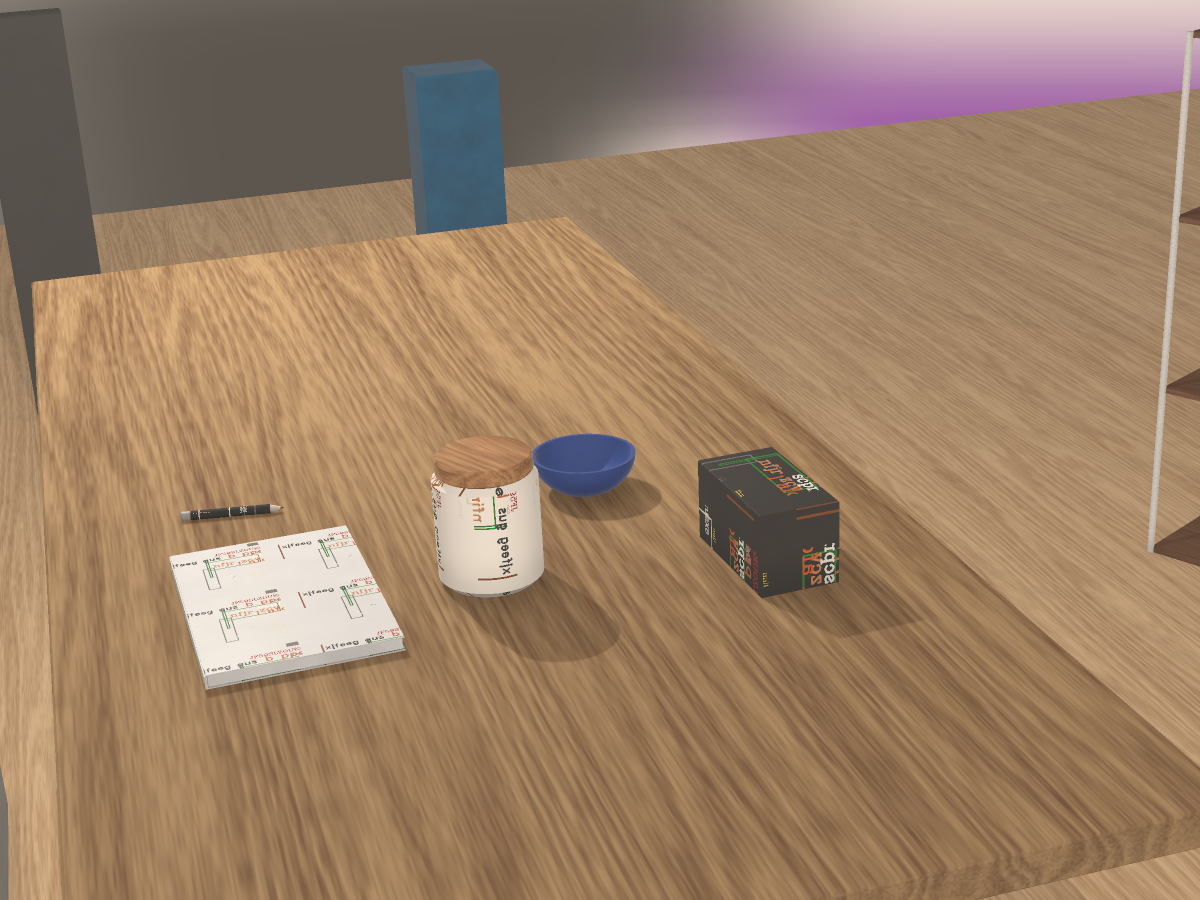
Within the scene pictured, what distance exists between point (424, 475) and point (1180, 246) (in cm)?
376.9

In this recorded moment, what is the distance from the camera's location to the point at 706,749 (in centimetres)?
127.2

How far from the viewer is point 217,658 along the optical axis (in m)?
1.40

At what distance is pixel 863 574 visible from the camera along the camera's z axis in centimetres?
151.2

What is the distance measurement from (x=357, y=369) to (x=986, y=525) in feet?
5.64

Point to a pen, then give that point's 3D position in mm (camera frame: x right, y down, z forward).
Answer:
(228, 512), at (-339, 57, 1674)

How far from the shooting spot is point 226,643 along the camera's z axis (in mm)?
1424

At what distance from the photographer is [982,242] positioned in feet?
16.90

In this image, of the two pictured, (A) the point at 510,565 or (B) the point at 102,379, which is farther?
(B) the point at 102,379

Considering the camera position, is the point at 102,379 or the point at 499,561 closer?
the point at 499,561

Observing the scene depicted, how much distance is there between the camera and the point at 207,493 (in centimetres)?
173.2

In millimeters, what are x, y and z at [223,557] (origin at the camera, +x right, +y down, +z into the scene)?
(-323, 92, 1570)

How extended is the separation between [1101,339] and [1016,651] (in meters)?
3.13

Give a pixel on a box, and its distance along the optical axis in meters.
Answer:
[769,521], 1.457 meters

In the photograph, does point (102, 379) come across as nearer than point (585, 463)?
No

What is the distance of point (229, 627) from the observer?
1448mm

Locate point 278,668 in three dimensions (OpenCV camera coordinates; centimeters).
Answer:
(-24.5, 16.7, 139.8)

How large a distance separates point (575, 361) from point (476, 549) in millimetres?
583

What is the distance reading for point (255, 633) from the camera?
1437 mm
